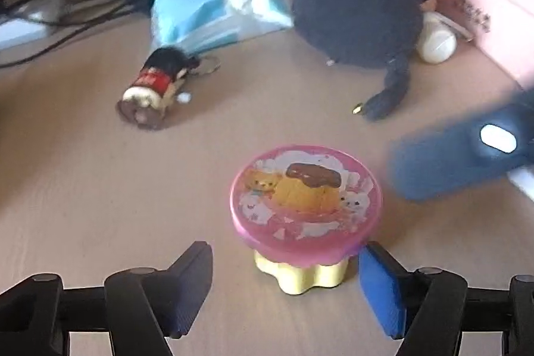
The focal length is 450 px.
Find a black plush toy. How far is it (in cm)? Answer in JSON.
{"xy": [356, 9], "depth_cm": 26.2}
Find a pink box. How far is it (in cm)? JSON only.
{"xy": [531, 22], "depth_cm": 24.0}
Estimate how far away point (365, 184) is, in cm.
15.8
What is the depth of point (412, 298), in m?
0.10
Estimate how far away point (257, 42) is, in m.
0.33
